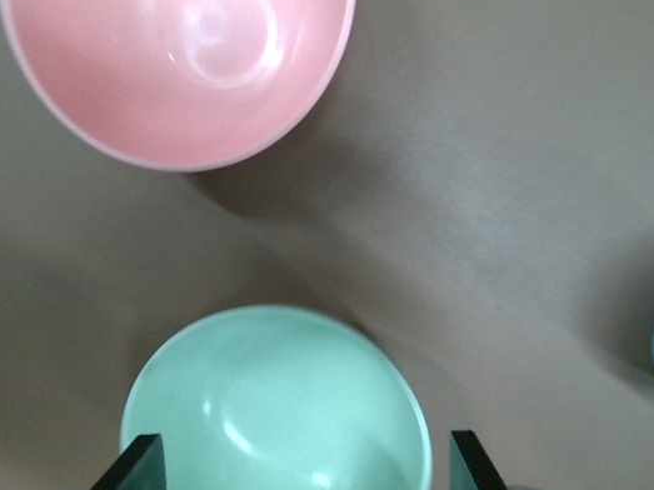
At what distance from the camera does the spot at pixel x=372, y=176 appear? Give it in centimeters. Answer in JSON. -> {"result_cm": 23.4}
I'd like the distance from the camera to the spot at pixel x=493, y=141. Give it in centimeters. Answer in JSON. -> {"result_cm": 22.8}
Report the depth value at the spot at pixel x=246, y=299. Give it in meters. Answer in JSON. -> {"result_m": 0.248}
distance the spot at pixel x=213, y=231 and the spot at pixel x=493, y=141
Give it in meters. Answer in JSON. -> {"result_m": 0.143}
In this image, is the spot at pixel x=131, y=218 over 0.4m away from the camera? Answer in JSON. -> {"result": false}
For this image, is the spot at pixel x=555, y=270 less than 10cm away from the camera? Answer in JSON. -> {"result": false}
